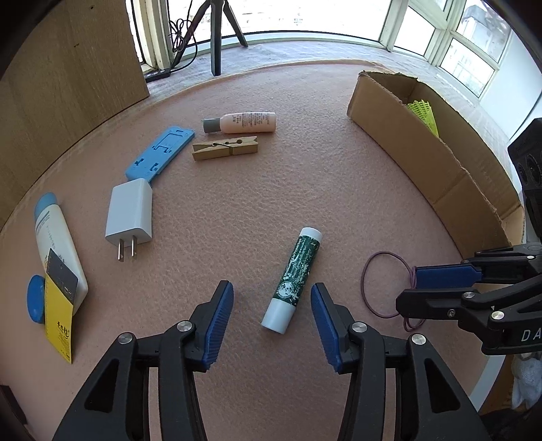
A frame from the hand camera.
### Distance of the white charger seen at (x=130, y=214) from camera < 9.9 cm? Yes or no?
no

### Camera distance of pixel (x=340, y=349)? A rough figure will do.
7 cm

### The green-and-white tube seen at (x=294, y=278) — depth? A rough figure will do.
12 cm

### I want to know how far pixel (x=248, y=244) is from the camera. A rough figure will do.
15 cm

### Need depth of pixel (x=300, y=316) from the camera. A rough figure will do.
13 cm

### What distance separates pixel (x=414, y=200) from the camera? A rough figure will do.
18 cm

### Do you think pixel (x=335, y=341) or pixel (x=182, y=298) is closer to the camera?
pixel (x=335, y=341)

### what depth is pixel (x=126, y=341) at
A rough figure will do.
6 cm

